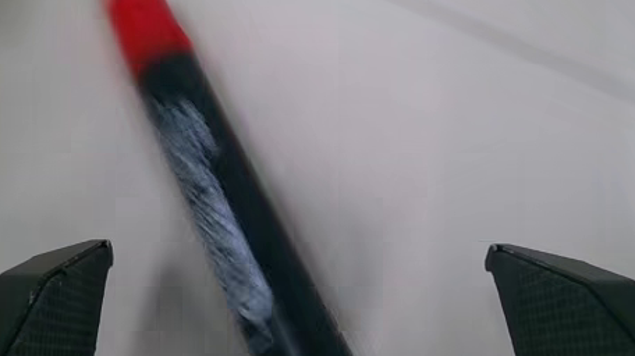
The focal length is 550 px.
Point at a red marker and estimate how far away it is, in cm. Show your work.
Location: (227, 220)
Edges: (193, 222), (262, 188)
Span in pixels = √((262 - 193)² + (222 - 188)²) = 77 px
Actual span ≈ 1.7 cm
Distance from the camera = focal length × actual span / span in pixels = 550 × 1.7 / 77 = 12.1 cm
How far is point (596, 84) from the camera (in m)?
0.18
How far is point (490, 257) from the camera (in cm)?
10.2
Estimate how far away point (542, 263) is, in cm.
8.5
